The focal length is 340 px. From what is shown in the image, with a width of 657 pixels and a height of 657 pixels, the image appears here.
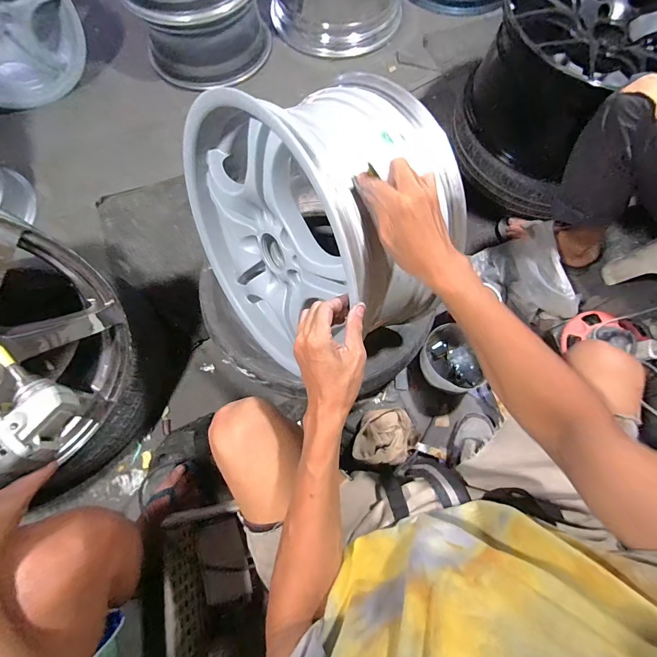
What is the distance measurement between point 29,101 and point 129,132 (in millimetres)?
386

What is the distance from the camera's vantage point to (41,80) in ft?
3.602

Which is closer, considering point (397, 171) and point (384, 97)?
point (397, 171)

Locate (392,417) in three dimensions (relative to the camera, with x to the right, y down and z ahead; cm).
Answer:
(15.2, 21.0, 80.7)

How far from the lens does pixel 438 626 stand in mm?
242

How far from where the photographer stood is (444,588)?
0.277m

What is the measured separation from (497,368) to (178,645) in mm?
745

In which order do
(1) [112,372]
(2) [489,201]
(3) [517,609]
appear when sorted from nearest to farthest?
1. (3) [517,609]
2. (1) [112,372]
3. (2) [489,201]

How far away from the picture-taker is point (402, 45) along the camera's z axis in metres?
1.175

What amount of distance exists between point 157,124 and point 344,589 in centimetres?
133.0

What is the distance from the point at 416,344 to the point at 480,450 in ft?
0.843

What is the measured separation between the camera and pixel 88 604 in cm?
38.7

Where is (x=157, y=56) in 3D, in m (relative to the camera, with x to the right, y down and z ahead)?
(-0.568, -0.902, 1.133)

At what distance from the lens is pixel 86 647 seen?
39.0 cm

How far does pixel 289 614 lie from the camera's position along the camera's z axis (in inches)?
13.16

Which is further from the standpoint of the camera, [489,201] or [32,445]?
[489,201]

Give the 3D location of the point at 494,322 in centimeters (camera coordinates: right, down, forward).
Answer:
(18.3, -0.6, 37.8)

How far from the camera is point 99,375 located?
69.0 centimetres

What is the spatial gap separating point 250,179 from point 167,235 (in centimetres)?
62.0

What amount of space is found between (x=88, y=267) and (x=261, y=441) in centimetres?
43.5

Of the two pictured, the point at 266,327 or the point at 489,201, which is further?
the point at 489,201

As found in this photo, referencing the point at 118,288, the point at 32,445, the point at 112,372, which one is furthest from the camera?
the point at 118,288

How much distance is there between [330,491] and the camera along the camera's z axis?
374mm
